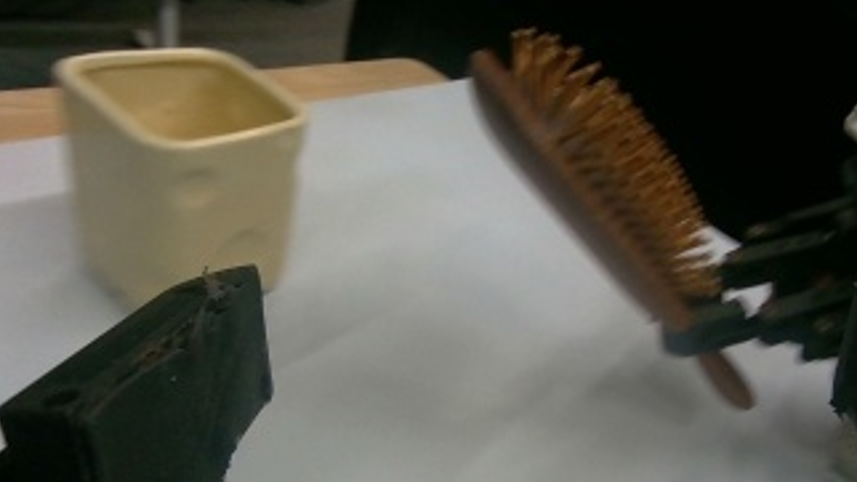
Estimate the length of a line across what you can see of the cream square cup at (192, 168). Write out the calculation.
Physical span ≈ 10.2 cm
Edge pixels: (71, 185), (296, 155)
Apparent span = √((296 − 71)² + (185 − 155)²) = 227 px
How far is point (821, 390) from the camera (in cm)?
44.4
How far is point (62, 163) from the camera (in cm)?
35.1
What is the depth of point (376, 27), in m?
1.53
